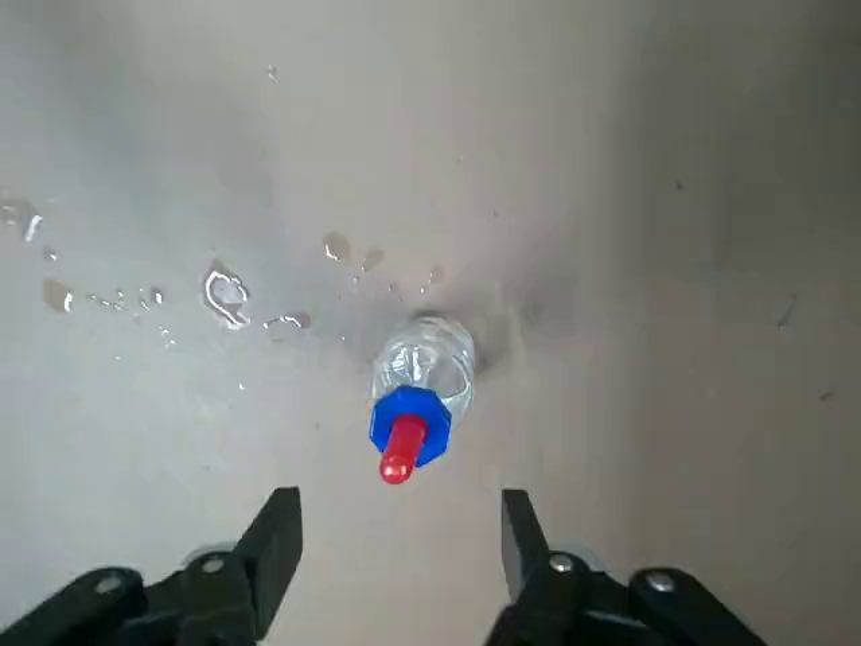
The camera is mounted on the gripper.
Can you tell me the distance from the gripper's fingers to the dropper bottle? A rough figure will do. Don't use digits.
Eleven centimetres.

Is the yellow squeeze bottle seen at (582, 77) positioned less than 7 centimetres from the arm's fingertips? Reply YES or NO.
Not in view.

